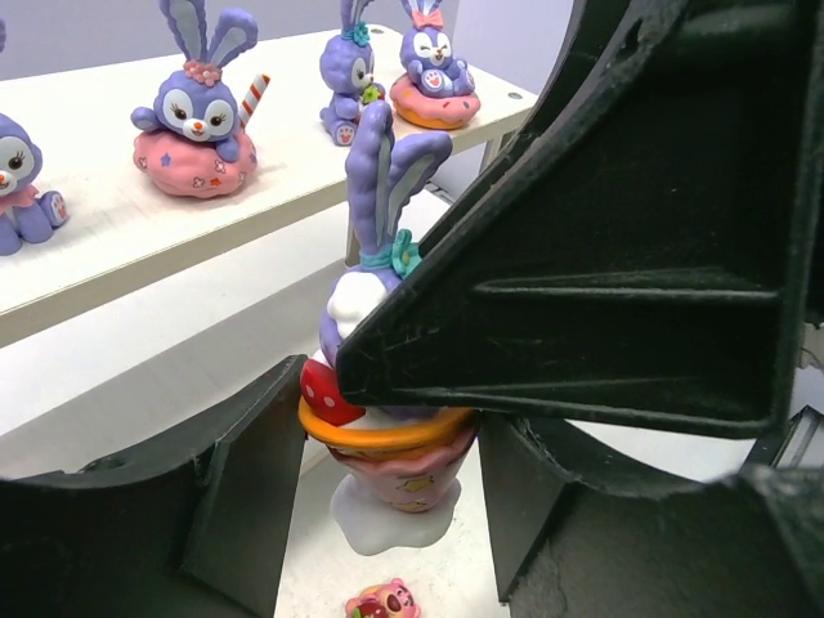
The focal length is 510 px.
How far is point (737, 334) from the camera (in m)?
0.078
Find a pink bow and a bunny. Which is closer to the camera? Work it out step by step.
Pink bow: pixel (433, 19), depth: about 33.0 cm
Bunny: pixel (348, 61), depth: about 27.6 cm
Comparison: 27.6 < 33.0
Closer: bunny
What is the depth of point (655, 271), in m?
0.080
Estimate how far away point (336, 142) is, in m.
0.300
